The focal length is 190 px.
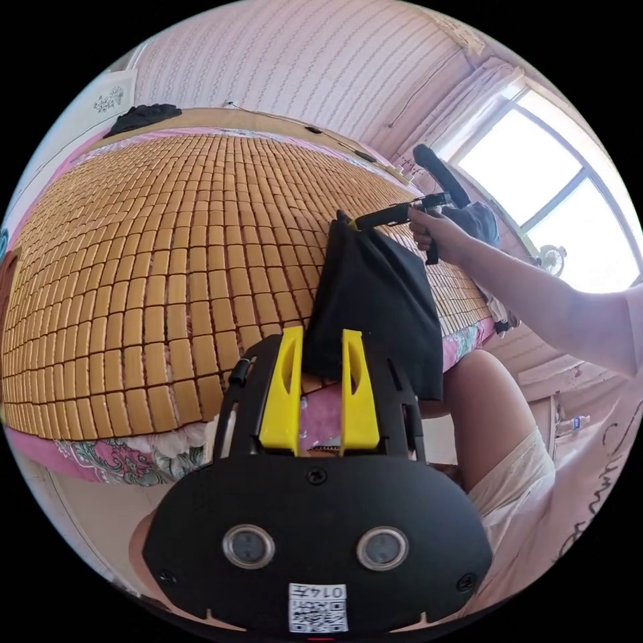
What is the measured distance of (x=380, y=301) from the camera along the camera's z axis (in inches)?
11.01

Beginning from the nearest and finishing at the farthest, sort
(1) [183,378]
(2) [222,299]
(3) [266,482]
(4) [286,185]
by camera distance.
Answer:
(3) [266,482], (1) [183,378], (2) [222,299], (4) [286,185]

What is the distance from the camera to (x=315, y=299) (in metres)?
0.238

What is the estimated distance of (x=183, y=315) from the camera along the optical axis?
6.42 inches

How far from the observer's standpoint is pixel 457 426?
0.338 meters

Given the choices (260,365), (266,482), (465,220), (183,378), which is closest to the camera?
(266,482)

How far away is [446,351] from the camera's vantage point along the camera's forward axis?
0.344m

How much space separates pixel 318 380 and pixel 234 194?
346 mm

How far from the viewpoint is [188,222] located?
8.07 inches

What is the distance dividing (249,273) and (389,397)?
0.210 meters

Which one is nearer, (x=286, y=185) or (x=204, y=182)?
(x=204, y=182)

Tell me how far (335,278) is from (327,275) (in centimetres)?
1.2

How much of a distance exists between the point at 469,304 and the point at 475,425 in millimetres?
387

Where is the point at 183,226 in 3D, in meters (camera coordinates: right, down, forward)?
(-0.200, -0.144, 0.198)

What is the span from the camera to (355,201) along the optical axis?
46.1 centimetres

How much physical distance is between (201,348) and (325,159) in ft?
2.601

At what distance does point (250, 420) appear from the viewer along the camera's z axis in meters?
0.065

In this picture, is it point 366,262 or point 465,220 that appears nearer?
point 366,262

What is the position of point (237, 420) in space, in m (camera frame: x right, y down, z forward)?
(-0.034, 0.036, 0.065)

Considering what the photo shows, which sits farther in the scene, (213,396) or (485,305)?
(485,305)

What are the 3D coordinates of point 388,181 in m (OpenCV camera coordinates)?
(0.332, -0.764, 0.777)

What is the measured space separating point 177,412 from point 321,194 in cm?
50.2

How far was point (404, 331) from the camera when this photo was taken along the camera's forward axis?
279 millimetres
